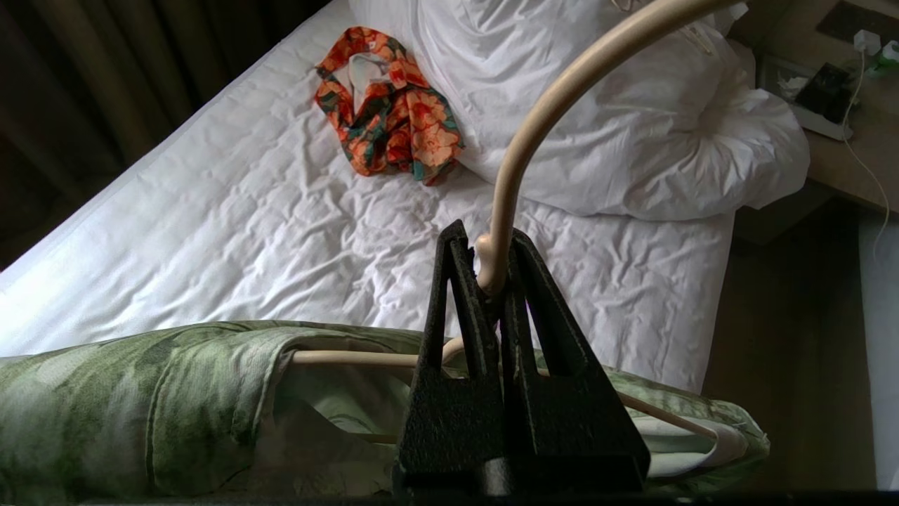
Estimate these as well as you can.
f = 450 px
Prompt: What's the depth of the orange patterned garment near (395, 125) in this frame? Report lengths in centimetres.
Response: Around 90.6cm

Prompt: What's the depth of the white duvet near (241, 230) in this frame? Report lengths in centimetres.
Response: Around 85.1cm

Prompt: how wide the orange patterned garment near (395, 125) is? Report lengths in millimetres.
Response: Around 223mm

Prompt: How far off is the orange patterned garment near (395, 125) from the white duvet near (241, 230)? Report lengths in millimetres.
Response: Around 359mm

